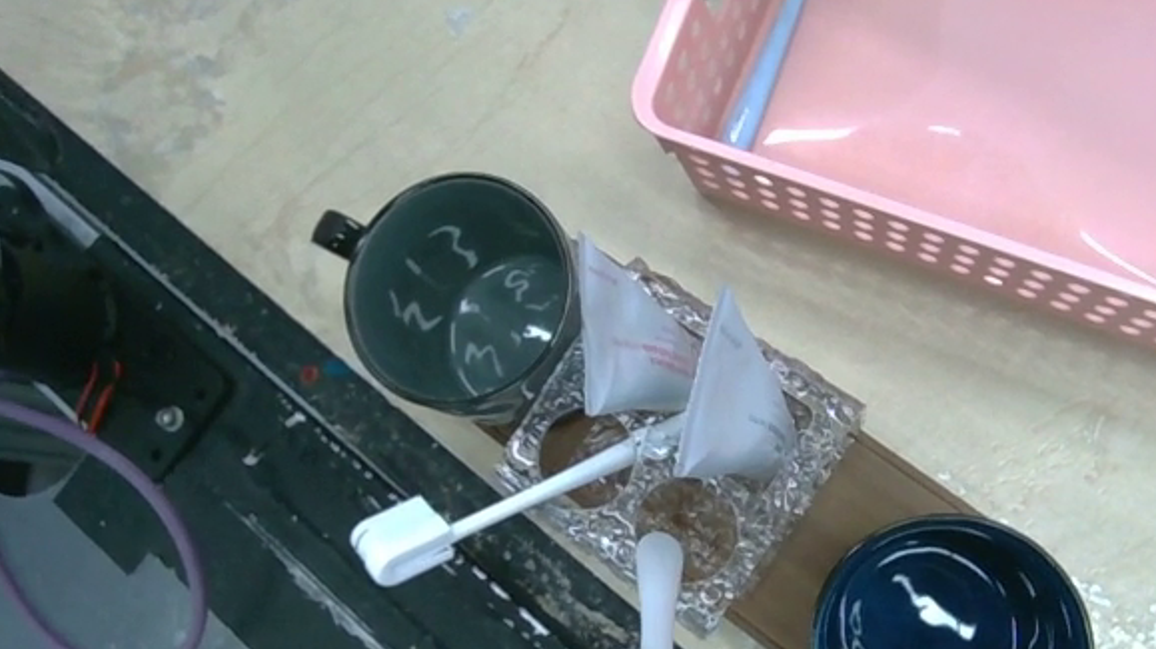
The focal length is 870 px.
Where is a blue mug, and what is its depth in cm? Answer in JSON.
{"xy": [949, 630], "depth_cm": 35.8}
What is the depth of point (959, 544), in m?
0.32
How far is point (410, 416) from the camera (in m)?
0.45
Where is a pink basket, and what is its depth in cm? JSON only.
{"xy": [1115, 136], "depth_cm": 39.0}
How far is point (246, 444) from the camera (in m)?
0.46
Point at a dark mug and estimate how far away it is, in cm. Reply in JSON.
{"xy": [462, 270], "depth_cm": 38.8}
